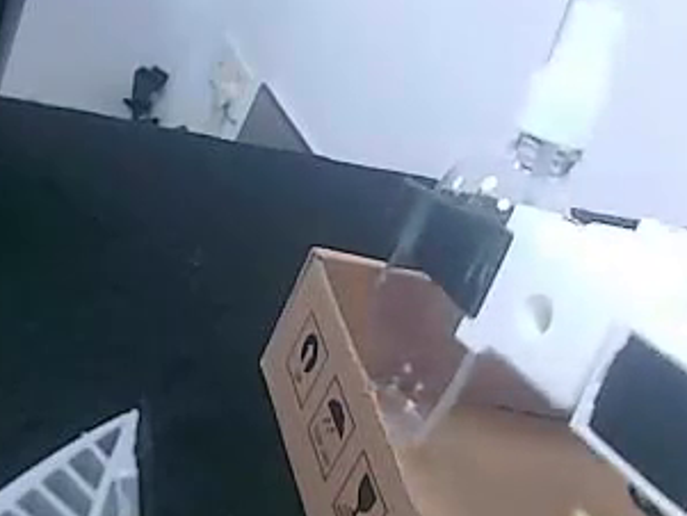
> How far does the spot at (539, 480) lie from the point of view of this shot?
That's 15.7 inches.
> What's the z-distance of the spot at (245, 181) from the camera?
20.2 inches from the camera.
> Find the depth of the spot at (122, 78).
73.3 inches, roughly.
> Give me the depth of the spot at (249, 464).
13.5 inches.
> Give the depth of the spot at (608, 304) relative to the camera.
Roughly 10.0 inches.
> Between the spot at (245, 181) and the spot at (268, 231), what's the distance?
It comes to 1.7 inches.
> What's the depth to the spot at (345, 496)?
About 12.4 inches.
